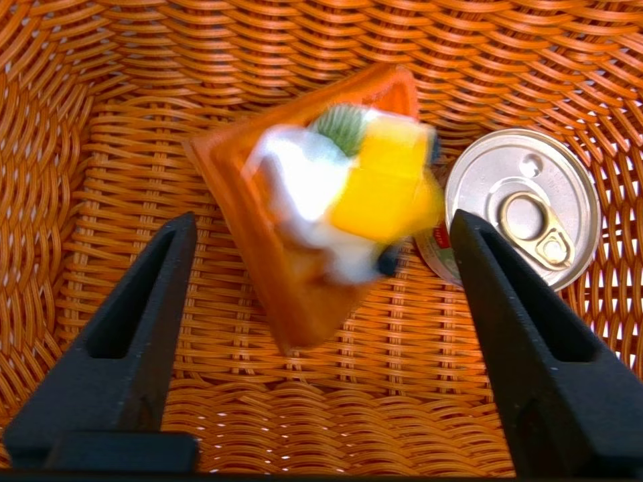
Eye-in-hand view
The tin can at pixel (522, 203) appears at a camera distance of 191 millimeters.
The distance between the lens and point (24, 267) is 156 millimeters.
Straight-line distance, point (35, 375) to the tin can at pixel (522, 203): 206 millimeters.
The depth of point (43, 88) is 160 millimeters.
